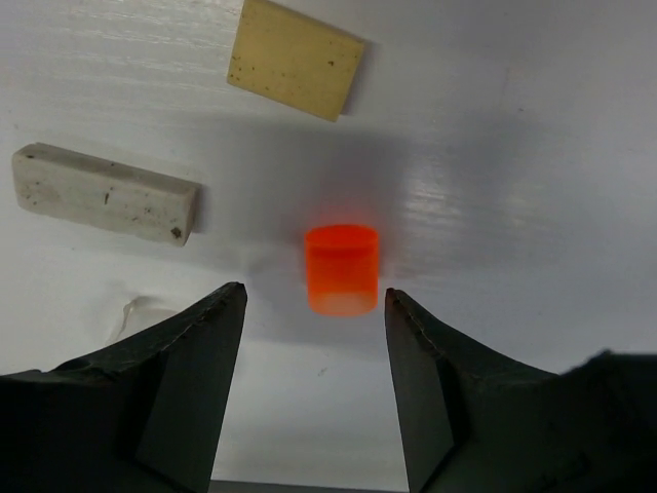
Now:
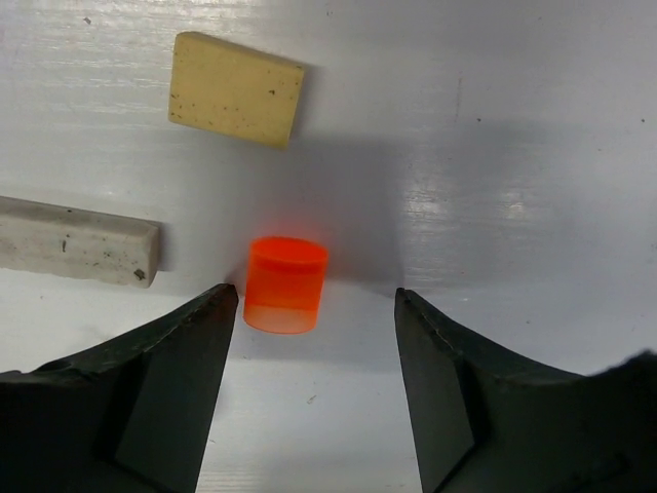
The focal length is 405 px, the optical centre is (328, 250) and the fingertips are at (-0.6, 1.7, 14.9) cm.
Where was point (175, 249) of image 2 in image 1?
[210, 212]
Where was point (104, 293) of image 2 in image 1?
[139, 248]
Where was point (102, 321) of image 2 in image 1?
[133, 278]
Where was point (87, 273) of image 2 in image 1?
[125, 227]
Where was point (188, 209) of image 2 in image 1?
[228, 174]
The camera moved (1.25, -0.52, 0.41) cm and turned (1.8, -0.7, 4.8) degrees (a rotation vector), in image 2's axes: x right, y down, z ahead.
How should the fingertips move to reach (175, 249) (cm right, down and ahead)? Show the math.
Same point in image 1: (210, 212)
Lens distortion: small
Without the rotation = (210, 212) rotated by (-1.8, 0.7, -4.8) degrees = (213, 235)
Shift in x = 213 − 175 = 38 px
Pixels from centre = 213 − 328 = -115 px
Depth = (focal length × move right − pixels from centre × move ahead) ÷ shift = (405 × 1.25 − (-115) × 0.41) ÷ 38 = (506.25 − (-47.15)) ÷ 38 = 553.4 ÷ 38 = 14.6 cm
Right of the camera = (x − centre x) × depth ÷ focal length = (175 − 328) × 14.6 ÷ 405 = -5.5 cm
Down from the camera = (y − centre y) × depth ÷ focal length = (249 − 250) × 14.6 ÷ 405 = 0.0 cm
From the fingertips = (right, down, depth) − fingertips = (-5.5, 0.0, 14.6) − (-0.6, 1.7, 14.9) = (-4.9, -1.7, -0.3) cm
Between the fingers? maybe
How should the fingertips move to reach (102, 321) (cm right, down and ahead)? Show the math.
Same point in image 1: (133, 278)
Lens distortion: small
Without the rotation = (133, 278) rotated by (-1.8, 0.7, -4.8) degrees = (142, 307)
Shift in x = 142 − 102 = 40 px
Pixels from centre = 142 − 328 = -186 px
Depth = (focal length × move right − pixels from centre × move ahead) ÷ shift = (405 × 1.25 − (-186) × 0.41) ÷ 40 = (506.25 − (-76.26)) ÷ 40 = 582.51 ÷ 40 = 14.6 cm
Right of the camera ≈ -8.3 cm
Down from the camera ≈ 2.6 cm
From the fingertips = (right, down, depth) − fingertips = (-8.3, 2.6, 14.6) − (-0.6, 1.7, 14.9) = (-7.7, 0.9, -0.3) cm
Between the fingers? no
